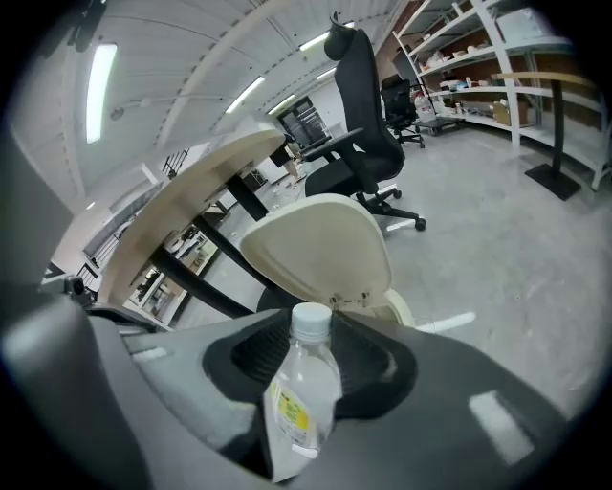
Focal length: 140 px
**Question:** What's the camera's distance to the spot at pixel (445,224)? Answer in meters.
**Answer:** 0.60 m

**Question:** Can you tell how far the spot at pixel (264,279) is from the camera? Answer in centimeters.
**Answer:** 93 cm

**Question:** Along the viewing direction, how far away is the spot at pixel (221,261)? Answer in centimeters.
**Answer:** 210 cm

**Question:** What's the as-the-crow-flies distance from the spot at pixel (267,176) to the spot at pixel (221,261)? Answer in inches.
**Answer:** 153 in

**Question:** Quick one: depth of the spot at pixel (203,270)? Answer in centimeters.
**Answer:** 234 cm

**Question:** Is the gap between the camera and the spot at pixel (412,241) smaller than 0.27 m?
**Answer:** no

